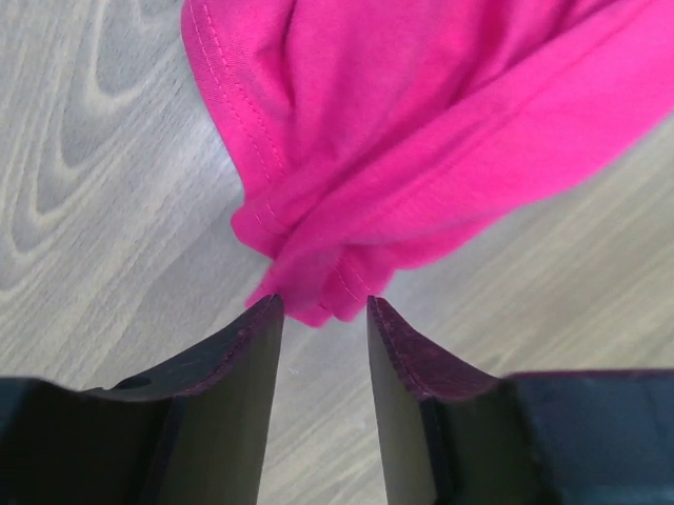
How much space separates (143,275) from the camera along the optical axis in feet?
0.62

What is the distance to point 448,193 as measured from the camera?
0.463ft

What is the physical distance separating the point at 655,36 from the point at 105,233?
0.22 meters

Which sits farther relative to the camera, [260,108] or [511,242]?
[511,242]

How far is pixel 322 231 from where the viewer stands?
0.15 metres

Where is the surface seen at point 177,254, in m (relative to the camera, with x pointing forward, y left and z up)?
(0.186, 0.073, 0.002)

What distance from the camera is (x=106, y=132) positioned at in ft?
0.54

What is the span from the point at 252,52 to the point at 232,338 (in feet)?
0.32

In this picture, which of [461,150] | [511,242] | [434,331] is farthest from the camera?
[434,331]

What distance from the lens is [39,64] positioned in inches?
6.05

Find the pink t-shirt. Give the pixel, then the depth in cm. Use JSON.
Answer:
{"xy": [421, 126], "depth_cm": 14.9}

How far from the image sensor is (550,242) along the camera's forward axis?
18.1 centimetres

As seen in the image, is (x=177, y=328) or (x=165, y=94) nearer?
(x=165, y=94)

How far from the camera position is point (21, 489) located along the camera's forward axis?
33mm

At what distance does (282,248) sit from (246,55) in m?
0.07

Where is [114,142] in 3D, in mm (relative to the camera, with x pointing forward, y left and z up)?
(165, 91, 47)

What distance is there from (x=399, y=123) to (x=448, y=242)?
0.05m

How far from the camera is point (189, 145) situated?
0.17 metres
